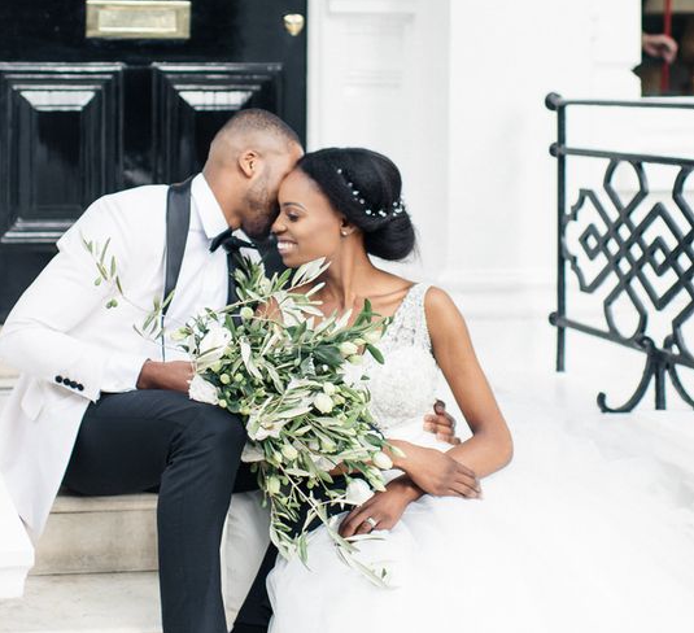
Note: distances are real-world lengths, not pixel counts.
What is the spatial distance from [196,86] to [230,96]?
0.40ft

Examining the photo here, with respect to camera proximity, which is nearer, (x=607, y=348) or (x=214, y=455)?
(x=214, y=455)

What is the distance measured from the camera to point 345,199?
3871 millimetres

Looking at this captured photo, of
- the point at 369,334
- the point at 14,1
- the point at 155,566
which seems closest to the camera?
the point at 369,334

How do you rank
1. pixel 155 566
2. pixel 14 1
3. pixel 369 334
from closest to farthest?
pixel 369 334, pixel 155 566, pixel 14 1

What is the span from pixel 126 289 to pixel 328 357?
27.7 inches

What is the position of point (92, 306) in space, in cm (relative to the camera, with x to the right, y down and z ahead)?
(-59, -2, 393)

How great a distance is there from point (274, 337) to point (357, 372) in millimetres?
357

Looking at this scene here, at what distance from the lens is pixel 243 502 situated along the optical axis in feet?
12.9

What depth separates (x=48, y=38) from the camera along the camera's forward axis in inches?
225

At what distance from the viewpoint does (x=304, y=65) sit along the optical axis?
589 centimetres

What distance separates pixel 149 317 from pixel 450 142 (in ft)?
7.33

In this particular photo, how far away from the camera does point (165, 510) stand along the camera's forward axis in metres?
3.58

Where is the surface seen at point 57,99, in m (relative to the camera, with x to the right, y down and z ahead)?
(-0.98, -0.74, 5.72)

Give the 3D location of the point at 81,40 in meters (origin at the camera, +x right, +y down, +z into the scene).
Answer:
(-0.91, -0.94, 5.74)

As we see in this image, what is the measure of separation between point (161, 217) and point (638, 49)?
2.45 m

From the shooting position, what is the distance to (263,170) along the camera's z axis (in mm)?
3994

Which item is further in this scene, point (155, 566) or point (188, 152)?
point (188, 152)

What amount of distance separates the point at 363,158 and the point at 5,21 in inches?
88.4

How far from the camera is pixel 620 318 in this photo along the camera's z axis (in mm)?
5823

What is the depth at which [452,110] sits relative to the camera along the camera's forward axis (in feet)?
18.3

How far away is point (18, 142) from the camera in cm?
570
